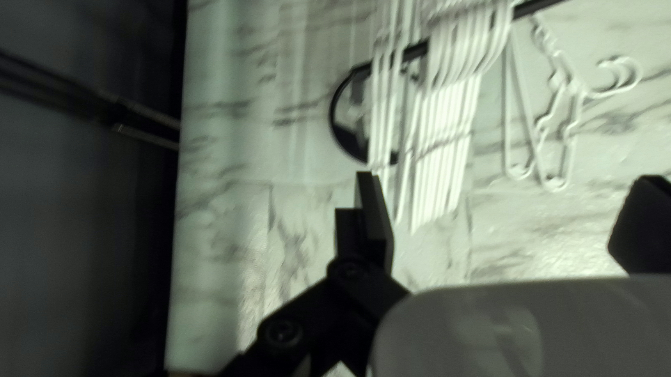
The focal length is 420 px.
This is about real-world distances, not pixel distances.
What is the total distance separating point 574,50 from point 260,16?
482 millimetres

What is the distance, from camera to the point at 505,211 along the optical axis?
2.087 feet

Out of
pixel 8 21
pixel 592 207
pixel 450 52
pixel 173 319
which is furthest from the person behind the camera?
pixel 173 319

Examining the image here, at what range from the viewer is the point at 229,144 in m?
0.686

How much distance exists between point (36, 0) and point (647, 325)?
681 millimetres

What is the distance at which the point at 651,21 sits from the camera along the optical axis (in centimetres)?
63.5

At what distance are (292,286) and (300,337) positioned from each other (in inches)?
22.77

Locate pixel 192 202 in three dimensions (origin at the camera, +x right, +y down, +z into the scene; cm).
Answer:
(-23.1, 2.2, 68.4)

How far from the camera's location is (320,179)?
66.8 centimetres

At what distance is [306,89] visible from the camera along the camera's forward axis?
68.2 centimetres

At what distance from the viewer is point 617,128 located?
62.7 cm

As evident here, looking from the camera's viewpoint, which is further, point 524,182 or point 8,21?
point 524,182

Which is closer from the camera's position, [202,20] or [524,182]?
[524,182]

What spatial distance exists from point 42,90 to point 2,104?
0.181 feet

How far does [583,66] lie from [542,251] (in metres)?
0.276

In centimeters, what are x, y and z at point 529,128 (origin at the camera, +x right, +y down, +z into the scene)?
(28.4, -8.7, 64.1)

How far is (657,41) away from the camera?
0.632 m

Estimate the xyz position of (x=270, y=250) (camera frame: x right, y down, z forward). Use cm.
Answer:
(-10.1, 9.8, 66.6)

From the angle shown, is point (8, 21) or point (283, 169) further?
point (283, 169)

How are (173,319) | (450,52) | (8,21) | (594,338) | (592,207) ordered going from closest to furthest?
(594,338), (450,52), (8,21), (592,207), (173,319)

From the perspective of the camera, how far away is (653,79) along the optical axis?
0.627 metres

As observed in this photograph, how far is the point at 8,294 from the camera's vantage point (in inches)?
19.64

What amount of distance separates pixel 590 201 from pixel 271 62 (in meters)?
0.522
